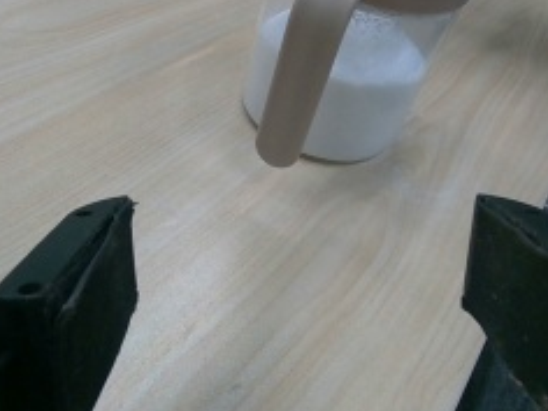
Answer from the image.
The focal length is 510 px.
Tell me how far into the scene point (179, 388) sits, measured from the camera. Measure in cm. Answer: 15.0
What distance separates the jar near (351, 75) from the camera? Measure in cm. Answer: 19.4
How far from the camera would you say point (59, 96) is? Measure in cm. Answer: 22.0
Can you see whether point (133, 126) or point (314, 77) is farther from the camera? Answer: point (133, 126)
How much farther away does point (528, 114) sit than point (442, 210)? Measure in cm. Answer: 7.0
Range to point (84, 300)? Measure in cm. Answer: 7.4
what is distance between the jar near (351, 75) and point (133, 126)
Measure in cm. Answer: 9.6
